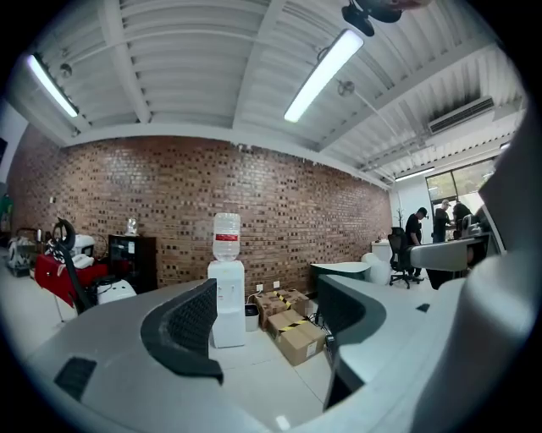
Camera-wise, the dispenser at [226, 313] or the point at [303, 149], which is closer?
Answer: the dispenser at [226, 313]
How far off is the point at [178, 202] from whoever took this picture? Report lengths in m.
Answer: 1.372 metres
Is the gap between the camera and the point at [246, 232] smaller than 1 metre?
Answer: no
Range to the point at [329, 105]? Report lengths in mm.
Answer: 1422 millimetres
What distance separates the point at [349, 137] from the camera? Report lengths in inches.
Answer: 81.3 inches
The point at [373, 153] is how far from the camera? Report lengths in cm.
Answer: 243.0 centimetres
